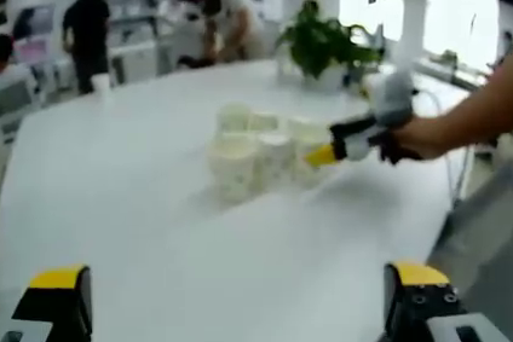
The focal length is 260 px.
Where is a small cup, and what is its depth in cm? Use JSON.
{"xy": [235, 115], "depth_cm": 49.7}
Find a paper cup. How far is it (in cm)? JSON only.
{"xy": [275, 146], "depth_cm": 37.6}
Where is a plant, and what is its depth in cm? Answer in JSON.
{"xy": [321, 42], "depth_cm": 79.8}
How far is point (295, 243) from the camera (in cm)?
30.8
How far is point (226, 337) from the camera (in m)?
0.204
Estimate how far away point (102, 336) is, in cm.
19.4
